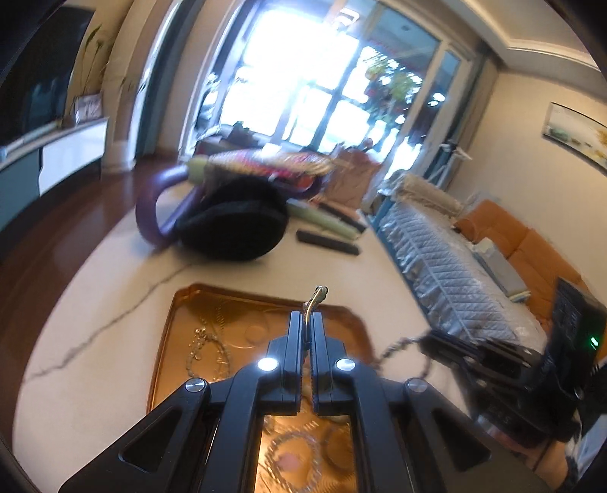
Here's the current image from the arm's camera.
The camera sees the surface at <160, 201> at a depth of 15.6 inches.
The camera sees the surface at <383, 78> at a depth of 63.3 inches.
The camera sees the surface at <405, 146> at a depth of 81.0 inches.
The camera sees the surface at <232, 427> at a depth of 2.1 inches.
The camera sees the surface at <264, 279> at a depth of 13.7 inches.
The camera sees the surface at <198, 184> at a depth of 19.3 inches.
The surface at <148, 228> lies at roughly 10.0 inches from the camera.
